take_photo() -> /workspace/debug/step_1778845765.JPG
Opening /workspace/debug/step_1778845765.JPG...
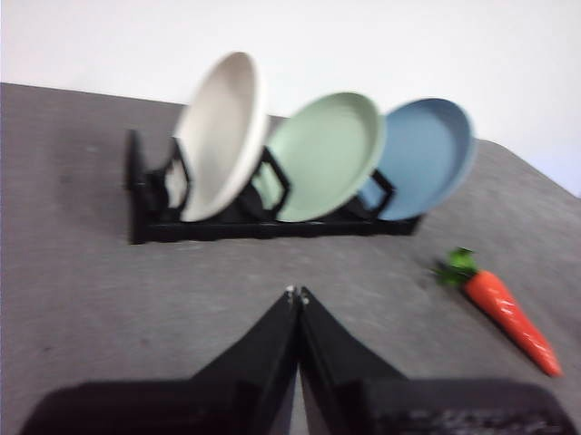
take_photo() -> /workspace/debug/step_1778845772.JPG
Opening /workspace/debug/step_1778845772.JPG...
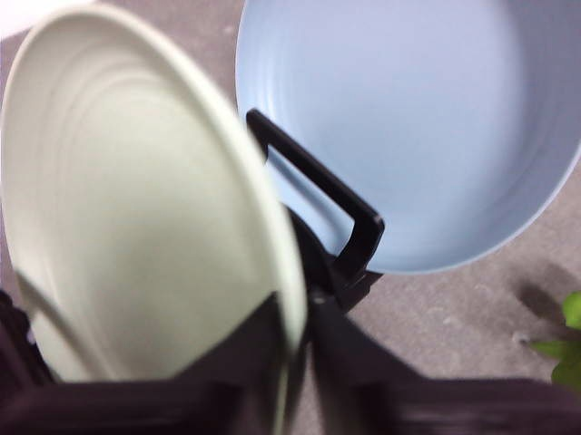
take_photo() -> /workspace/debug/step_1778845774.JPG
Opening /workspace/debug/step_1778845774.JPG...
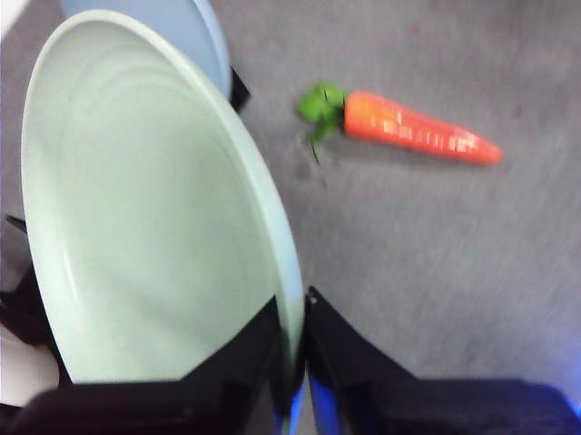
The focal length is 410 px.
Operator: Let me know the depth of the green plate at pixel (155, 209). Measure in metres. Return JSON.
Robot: {"answer_m": 0.181}
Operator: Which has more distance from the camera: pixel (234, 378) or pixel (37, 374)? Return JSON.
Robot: {"answer": "pixel (37, 374)"}
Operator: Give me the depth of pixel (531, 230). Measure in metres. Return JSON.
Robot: {"answer_m": 0.331}
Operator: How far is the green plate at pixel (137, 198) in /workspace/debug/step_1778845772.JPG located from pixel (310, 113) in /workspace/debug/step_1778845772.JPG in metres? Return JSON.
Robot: {"answer_m": 0.121}
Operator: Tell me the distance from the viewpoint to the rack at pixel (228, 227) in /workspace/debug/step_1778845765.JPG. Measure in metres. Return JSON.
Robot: {"answer_m": 0.482}
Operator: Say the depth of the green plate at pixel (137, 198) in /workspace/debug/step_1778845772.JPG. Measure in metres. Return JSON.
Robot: {"answer_m": 0.171}
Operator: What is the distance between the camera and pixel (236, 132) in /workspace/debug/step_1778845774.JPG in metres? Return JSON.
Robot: {"answer_m": 0.103}
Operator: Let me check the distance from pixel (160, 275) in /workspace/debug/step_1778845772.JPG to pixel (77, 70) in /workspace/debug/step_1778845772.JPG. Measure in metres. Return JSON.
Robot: {"answer_m": 0.088}
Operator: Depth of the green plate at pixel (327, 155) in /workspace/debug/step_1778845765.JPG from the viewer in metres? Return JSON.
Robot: {"answer_m": 0.561}
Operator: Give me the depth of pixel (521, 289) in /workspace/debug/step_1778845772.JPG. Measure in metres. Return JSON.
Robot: {"answer_m": 0.263}
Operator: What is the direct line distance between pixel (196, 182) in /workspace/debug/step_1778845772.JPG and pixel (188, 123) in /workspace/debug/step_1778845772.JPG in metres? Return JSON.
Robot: {"answer_m": 0.021}
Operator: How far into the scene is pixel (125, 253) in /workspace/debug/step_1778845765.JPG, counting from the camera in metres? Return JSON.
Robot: {"answer_m": 0.426}
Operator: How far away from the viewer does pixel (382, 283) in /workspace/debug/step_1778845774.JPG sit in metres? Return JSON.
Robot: {"answer_m": 0.351}
